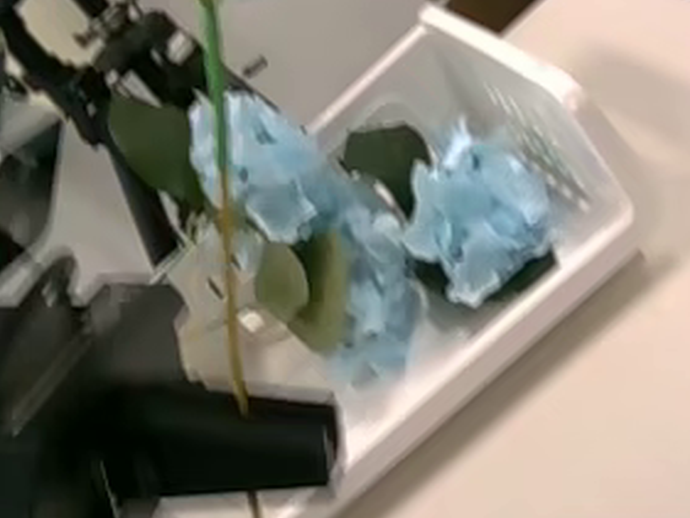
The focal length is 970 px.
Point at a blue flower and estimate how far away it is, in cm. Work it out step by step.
Position in the image: (477, 209)
Edge pixels: (432, 167), (521, 266)
Span in the image = sqrt((521 - 432)**2 + (266 - 167)**2) = 133 px
Actual span ~ 9.0 cm
Depth = focal length * actual span / span in the image = 970 * 9.0 / 133 = 65.6 cm
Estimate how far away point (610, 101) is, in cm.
74.0
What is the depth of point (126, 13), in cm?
109.4
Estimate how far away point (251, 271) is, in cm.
70.2
